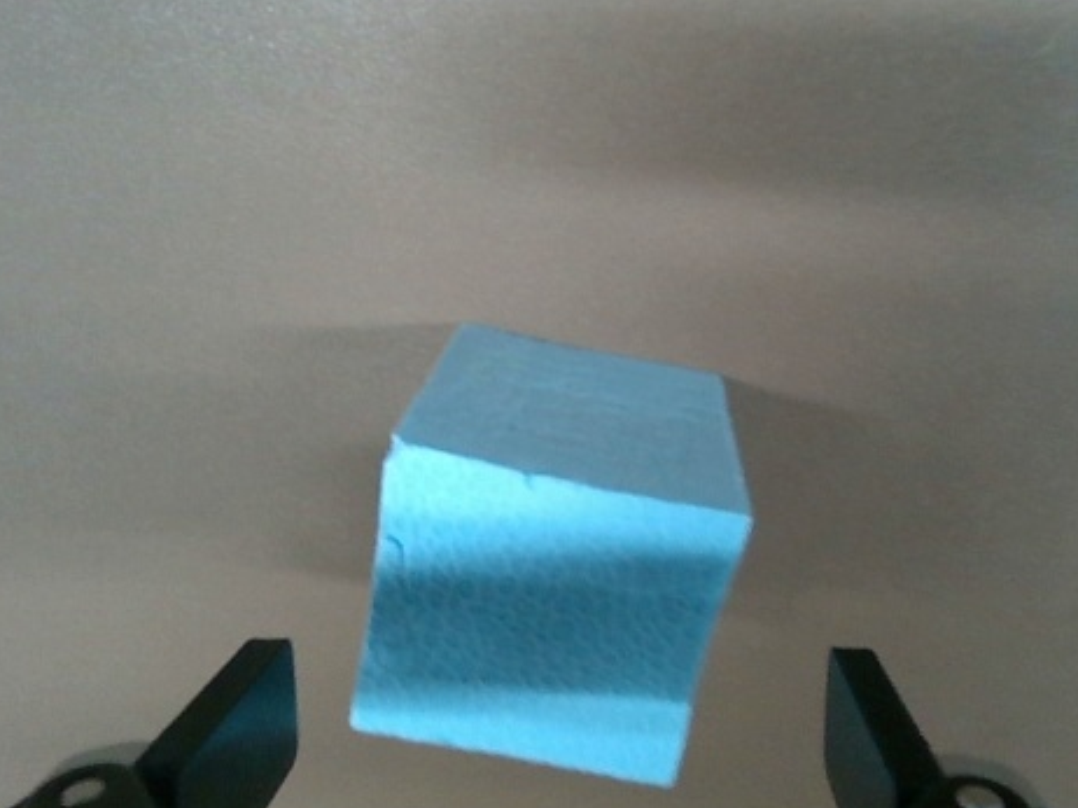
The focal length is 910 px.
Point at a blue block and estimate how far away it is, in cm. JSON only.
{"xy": [556, 559], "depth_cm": 14.1}
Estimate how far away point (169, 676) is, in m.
0.23
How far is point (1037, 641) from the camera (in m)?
0.22
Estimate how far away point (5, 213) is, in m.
0.19
